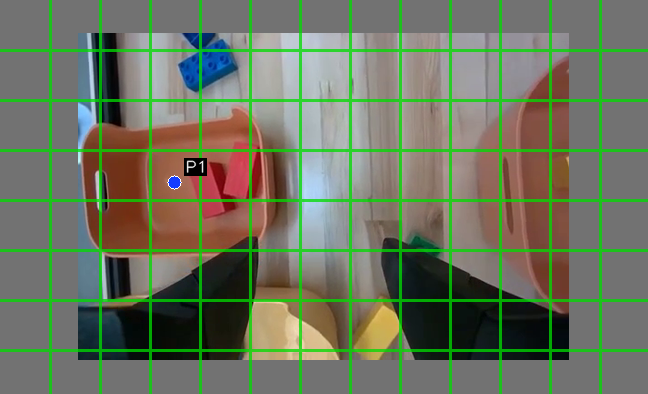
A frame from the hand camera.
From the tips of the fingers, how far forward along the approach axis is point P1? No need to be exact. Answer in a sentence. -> Projected onto the approach axis, the distance from the fingertips to point P1 comes to 27 cm.
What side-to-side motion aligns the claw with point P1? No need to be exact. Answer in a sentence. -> For the fingers to line up with point P1, the hand should shift 17 cm to the left.
